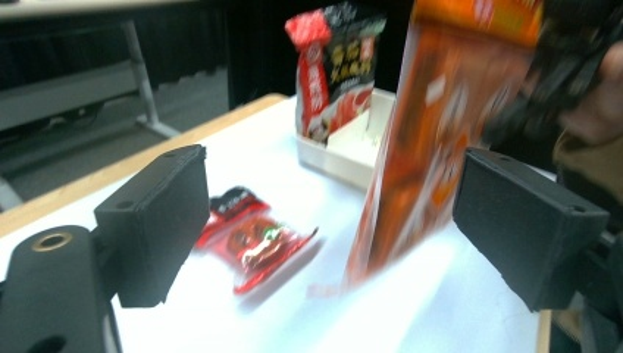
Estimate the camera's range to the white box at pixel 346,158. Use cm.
Seen from the camera, the white box at pixel 346,158 lies at a depth of 42.9 cm.
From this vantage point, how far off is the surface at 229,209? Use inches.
Seen from the camera, the surface at 229,209 lies at a depth of 15.6 in.
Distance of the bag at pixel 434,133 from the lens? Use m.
The bag at pixel 434,133 sits 0.186 m from the camera.
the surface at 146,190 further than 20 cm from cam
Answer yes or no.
No
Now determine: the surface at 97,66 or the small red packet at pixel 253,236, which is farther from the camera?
Of the surface at 97,66 and the small red packet at pixel 253,236, the one farther from the camera is the surface at 97,66.
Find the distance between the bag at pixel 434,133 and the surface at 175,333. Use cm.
The distance separating the bag at pixel 434,133 and the surface at 175,333 is roughly 26.5 cm.
